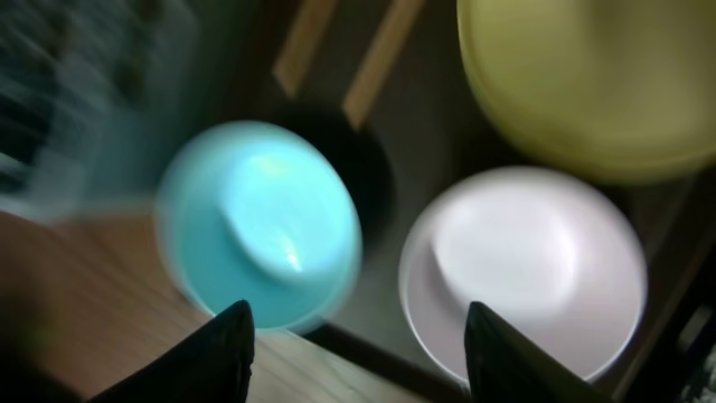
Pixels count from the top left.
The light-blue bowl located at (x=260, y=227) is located 18.0 cm from the end effector's fingertips.
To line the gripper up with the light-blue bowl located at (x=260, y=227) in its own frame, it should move 6.9 cm left and 5.5 cm down.
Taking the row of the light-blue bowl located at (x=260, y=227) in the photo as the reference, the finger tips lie below it.
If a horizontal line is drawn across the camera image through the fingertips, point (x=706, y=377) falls below it.
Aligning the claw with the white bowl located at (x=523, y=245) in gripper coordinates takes 10.5 cm right and 5.0 cm down.
